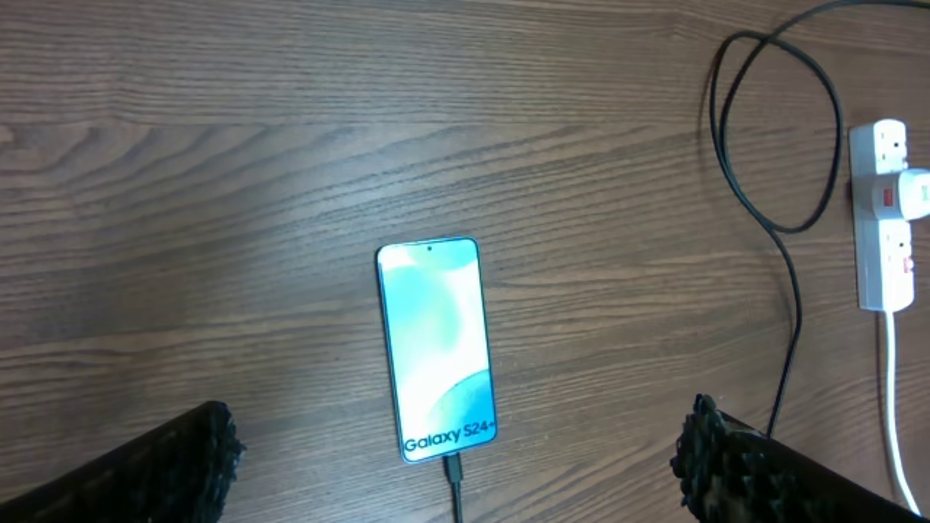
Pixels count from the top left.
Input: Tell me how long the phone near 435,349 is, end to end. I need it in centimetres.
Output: 15.7 cm
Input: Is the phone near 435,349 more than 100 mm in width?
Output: no
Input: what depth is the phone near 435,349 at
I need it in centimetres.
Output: 34.1 cm
